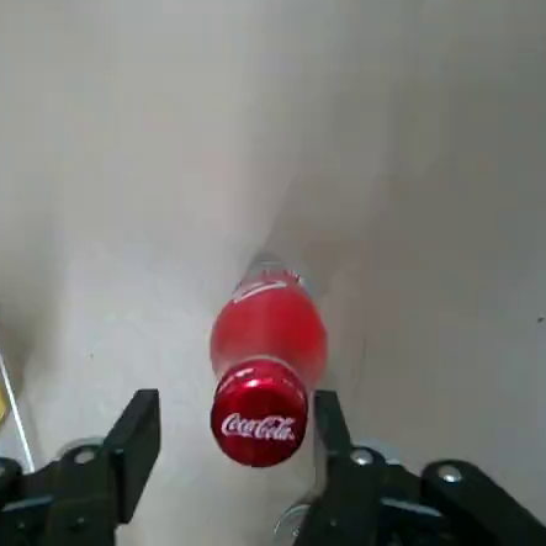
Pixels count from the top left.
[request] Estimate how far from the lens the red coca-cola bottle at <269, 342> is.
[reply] Around 165 mm.
